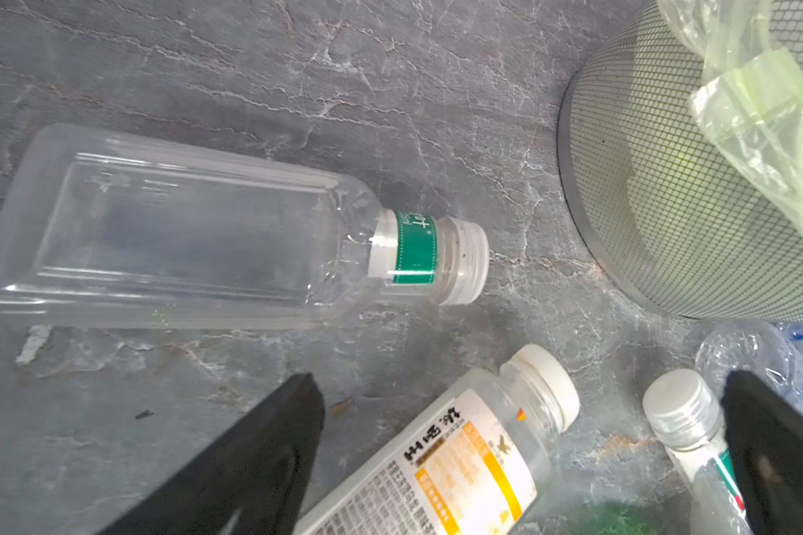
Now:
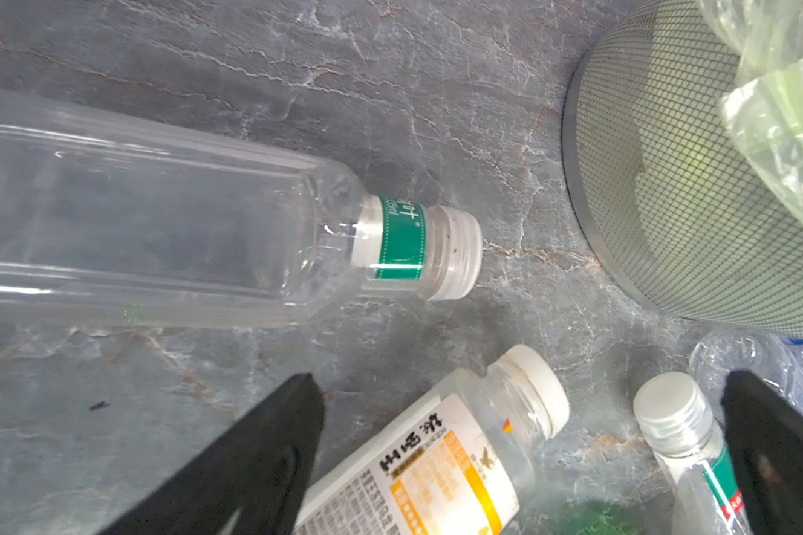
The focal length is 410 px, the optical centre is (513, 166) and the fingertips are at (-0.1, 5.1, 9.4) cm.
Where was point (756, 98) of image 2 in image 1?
[719, 93]
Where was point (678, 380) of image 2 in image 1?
[684, 375]
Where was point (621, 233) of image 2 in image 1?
[619, 238]
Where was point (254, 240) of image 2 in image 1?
[283, 250]
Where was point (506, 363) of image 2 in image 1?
[517, 361]
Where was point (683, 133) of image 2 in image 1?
[666, 136]
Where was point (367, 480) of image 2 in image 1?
[393, 469]
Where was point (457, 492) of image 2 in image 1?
[478, 476]
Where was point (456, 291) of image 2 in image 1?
[466, 295]
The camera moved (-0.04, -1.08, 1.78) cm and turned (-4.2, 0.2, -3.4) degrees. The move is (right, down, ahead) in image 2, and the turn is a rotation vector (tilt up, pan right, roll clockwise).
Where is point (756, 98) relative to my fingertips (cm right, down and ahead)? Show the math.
Same point in image 1: (719, 93)
Lens distortion: small
Without the rotation = (719, 93) rotated by (4.2, -0.2, 3.4) degrees = (725, 74)
Disparity in x = 725 - 756 = -31 px
Pixels from centre = 725 - 513 = 212 px
Depth = (focal length × move right - pixels from centre × move ahead) / disparity = (410 × (-0.04) - 212 × 1.78) / (-31) = (-16.4 - 377.36) / (-31) = -393.76 / (-31) = 12.7 cm
Right of the camera = (x - centre x) × depth / focal length = (756 - 513) × 12.7 / 410 = 7.5 cm
Down from the camera = (y - centre y) × depth / focal length = (98 - 166) × 12.7 / 410 = -2.1 cm
From the fingertips = (right, down, depth) - fingertips = (7.5, -2.1, 12.7) - (-0.1, 5.1, 9.4) = (7.6, -7.2, 3.3) cm
Would the fingertips close on that exact spot? no
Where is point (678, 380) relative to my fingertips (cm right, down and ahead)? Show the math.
Same point in image 1: (684, 375)
Lens distortion: small
Without the rotation = (684, 375) rotated by (4.2, -0.2, 3.4) degrees = (665, 347)
Disparity in y = 347 - 380 = -33 px
Pixels from centre = 347 - 166 = 181 px
Depth = (focal length × move down - pixels from centre × move ahead) / disparity = (410 × (-1.08) - 181 × 1.78) / (-33) = (-442.8 - 322.18) / (-33) = -764.98 / (-33) = 23.2 cm
Right of the camera ≈ 9.3 cm
Down from the camera ≈ 11.3 cm
From the fingertips = (right, down, depth) - fingertips = (9.3, 11.3, 23.2) - (-0.1, 5.1, 9.4) = (9.4, 6.2, 13.8) cm
Would the fingertips close on that exact spot? no
